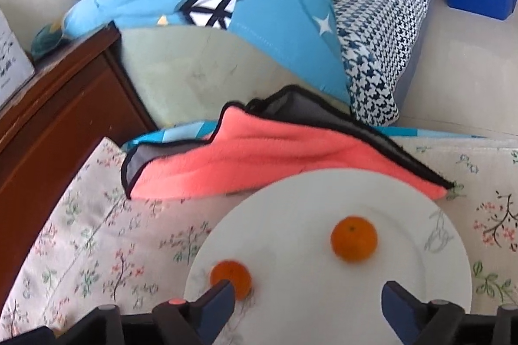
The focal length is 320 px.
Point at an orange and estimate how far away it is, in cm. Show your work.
Location: (353, 238)
Opposite edges: (330, 239), (377, 239)
Apparent span = 377 - 330 = 47 px
Actual span: about 3.3 cm
Depth = focal length * actual span / apparent span = 320 * 3.3 / 47 = 22.5 cm
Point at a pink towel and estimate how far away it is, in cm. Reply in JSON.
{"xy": [252, 152], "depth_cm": 30.4}
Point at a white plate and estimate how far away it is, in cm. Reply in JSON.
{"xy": [312, 317], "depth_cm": 21.4}
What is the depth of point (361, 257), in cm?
22.1
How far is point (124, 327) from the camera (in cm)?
7.7
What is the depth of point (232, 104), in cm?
32.0
